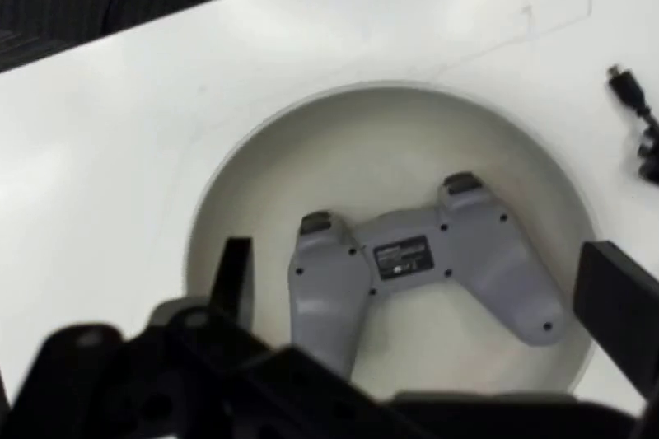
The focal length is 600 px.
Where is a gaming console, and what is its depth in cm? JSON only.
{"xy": [413, 262], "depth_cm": 33.0}
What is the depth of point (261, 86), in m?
0.356
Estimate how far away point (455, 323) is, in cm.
36.7
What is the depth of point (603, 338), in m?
0.147
